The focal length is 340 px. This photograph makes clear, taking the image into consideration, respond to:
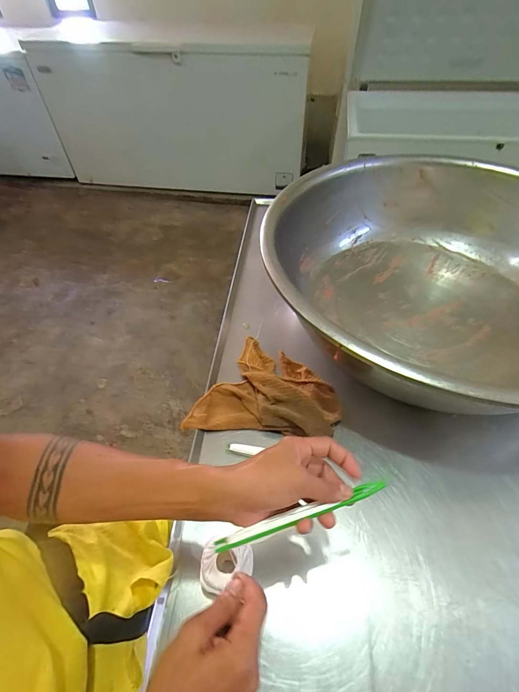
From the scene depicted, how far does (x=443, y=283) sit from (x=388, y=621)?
30.52 inches

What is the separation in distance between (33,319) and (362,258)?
200.8cm

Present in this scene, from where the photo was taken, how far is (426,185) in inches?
37.10

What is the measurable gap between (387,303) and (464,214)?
1.178 feet

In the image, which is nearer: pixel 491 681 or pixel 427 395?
pixel 491 681

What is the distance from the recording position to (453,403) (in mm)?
582

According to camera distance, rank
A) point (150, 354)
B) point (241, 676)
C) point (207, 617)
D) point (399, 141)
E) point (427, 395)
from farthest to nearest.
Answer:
point (150, 354)
point (399, 141)
point (427, 395)
point (207, 617)
point (241, 676)

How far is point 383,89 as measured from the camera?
193.2 centimetres

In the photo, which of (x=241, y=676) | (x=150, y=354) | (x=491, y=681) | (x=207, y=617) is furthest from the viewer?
(x=150, y=354)

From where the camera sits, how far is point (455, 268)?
942 mm

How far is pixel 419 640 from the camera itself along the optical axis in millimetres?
452

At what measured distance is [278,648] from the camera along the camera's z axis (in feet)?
1.52

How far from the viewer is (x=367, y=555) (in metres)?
0.52

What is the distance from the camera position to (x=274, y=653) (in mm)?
460

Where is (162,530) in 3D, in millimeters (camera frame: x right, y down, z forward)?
(-154, 293, 539)

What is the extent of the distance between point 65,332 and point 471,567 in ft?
7.09

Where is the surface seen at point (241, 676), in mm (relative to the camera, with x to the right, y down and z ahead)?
(-15, 268, 275)

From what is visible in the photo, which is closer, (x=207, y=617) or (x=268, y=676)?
(x=207, y=617)

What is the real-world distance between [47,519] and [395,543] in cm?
47.7

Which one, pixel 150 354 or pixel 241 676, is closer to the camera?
pixel 241 676

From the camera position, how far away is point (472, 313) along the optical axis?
0.84 meters

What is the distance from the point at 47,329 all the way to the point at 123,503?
6.263 feet

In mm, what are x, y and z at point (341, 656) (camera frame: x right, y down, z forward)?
(109, 412, 450)
